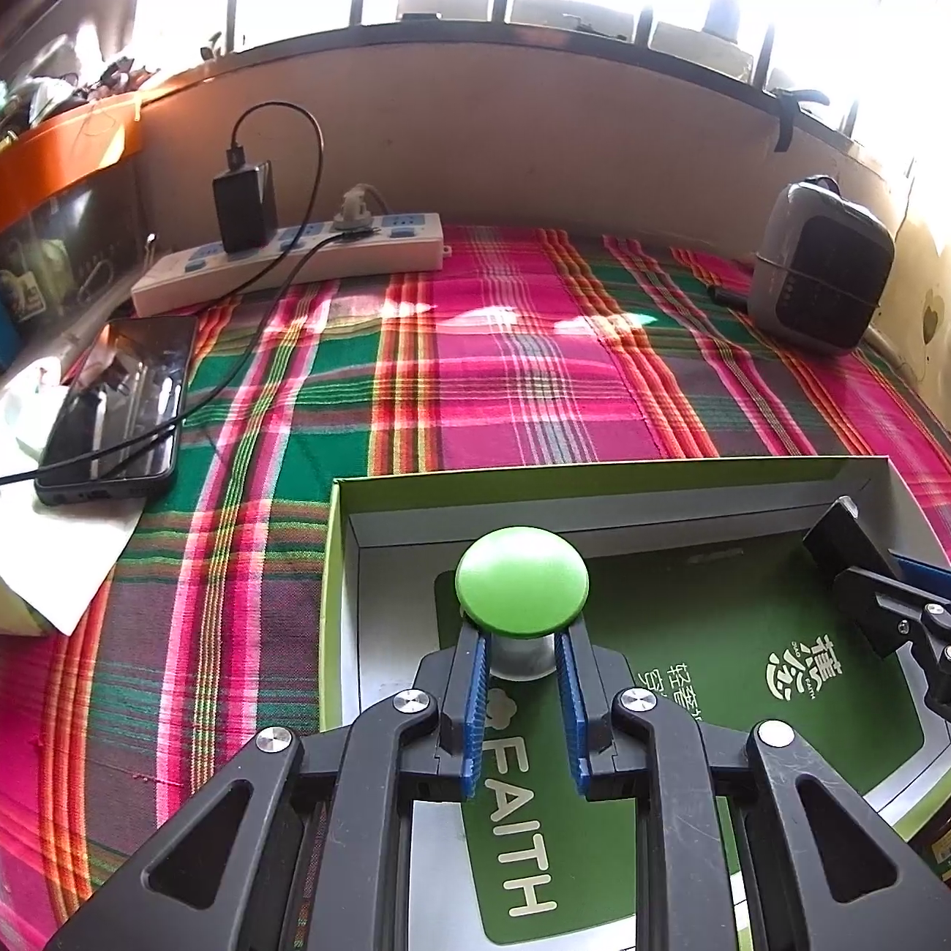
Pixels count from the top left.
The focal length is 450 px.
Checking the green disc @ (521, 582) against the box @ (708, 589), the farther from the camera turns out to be the box.
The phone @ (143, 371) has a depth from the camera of 18 centimeters.
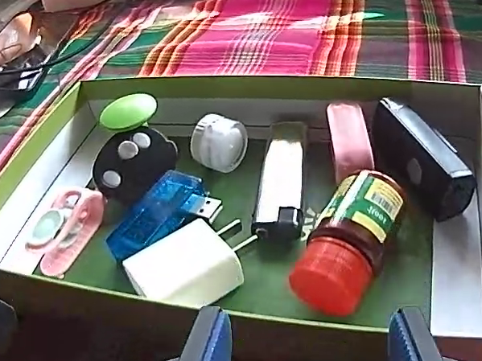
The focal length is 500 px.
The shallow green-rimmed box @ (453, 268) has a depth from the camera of 21 centimeters.
